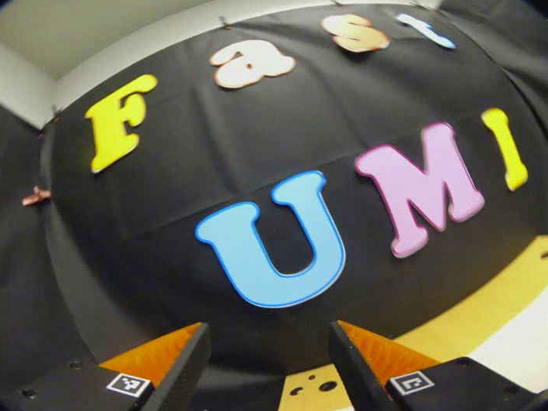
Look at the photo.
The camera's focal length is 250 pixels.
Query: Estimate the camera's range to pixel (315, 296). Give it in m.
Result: 0.579
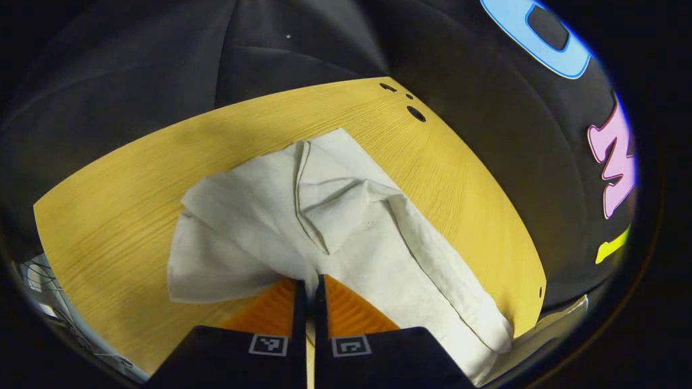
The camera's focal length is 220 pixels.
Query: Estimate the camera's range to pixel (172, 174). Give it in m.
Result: 0.128
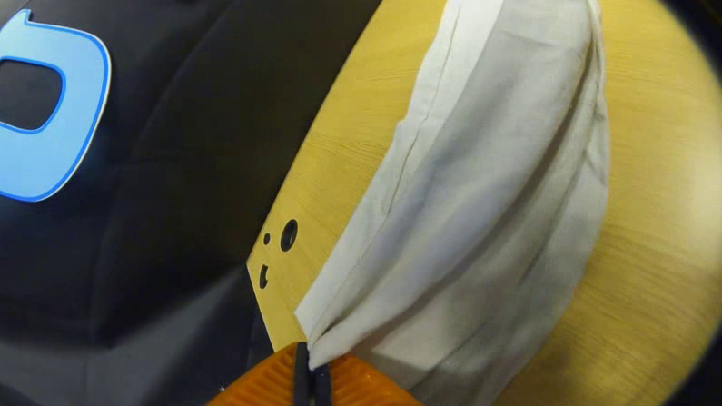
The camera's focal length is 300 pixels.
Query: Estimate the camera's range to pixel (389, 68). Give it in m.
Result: 0.394
